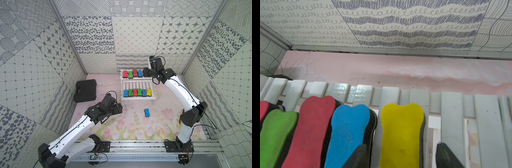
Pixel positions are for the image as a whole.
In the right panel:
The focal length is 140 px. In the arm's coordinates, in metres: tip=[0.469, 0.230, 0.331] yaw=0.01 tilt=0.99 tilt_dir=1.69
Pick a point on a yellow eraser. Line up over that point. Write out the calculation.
Yellow eraser: pixel (401, 122)
Going straight down, the gripper lands at: (402, 152)
Gap right in the image ≈ -0.001 m
Gap up in the image ≈ 0.020 m
Image right, in the arm's axes = (cos(yaw), sin(yaw)) = (cos(0.01), sin(0.01)) = (1.000, 0.010)
Image up, in the arm's axes = (-sin(yaw), cos(yaw)) = (-0.010, 1.000)
Move = gap right × image right + gap up × image up = -0.001 × (1.000, 0.010) + 0.020 × (-0.010, 1.000) = (-0.001, 0.020) m
Goal = tip + move = (0.469, 0.230) + (-0.001, 0.020) = (0.468, 0.250) m
Distance to move = √((-0.001)² + 0.020²) = 0.02002 m
Lined up before moving (within 0.02 m)? 0.02002 ≥ 0.02, so no
